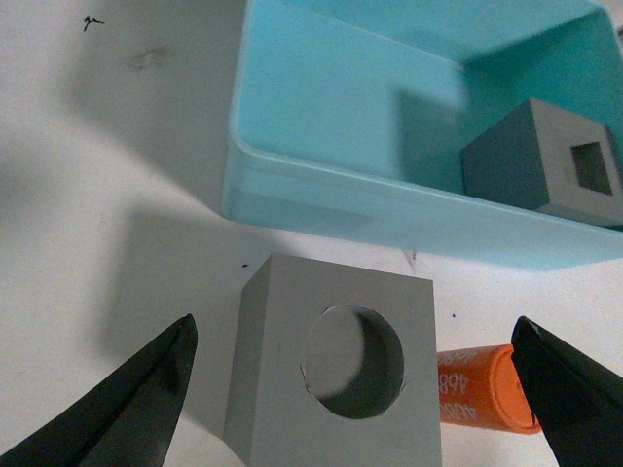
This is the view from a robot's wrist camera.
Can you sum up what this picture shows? Two dark gripper fingers reach over a pale surface holding a grey block with a round opening, an orange cylinder and a blue bin with another grey block inside.
Looking at this photo, is the round-recess cube @ (337, 376) farther from the camera than point (125, 325)? Answer yes or no. No
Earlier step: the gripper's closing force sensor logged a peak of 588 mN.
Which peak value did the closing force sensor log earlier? The sensor logged a peak of 588 mN.
Can you tell how far point (40, 33) is from the camera? Tell me briefly. It's 0.264 meters away.
Next, the distance between the orange cylinder @ (484, 390) and the round-recess cube @ (337, 376). Tell me briefly. I get 0.081 meters.
Of the orange cylinder @ (484, 390) and point (91, 64), which lies nearer to the camera? Tell me briefly. That would be the orange cylinder @ (484, 390).
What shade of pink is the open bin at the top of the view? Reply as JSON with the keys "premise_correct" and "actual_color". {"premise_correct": false, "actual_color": "light blue"}
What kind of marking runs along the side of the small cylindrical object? It has rows of pale printed characters, including digits.
